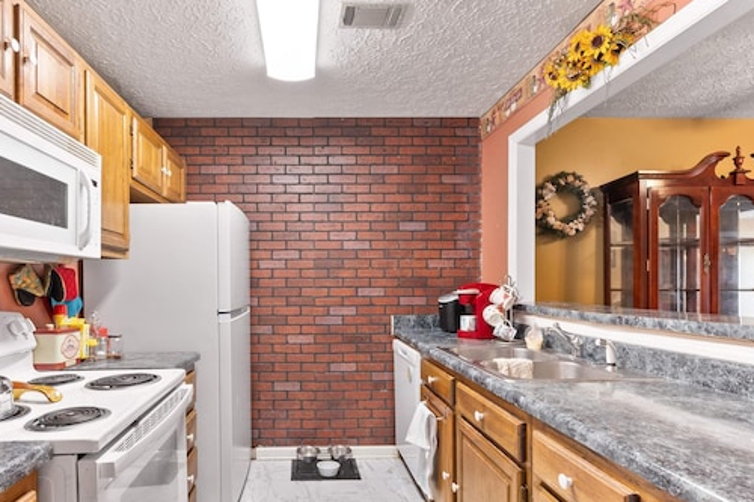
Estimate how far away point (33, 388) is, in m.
1.435
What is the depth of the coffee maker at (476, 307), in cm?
277.5
